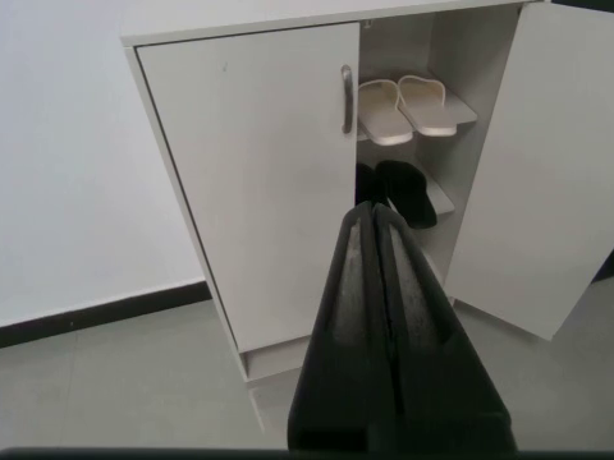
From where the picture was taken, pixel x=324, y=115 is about 54.4 cm away.
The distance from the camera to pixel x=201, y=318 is 110.4 cm.
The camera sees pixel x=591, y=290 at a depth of 111.8 cm.
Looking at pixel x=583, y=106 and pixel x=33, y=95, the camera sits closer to pixel x=583, y=106.
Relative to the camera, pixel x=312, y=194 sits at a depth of 62.9 cm.
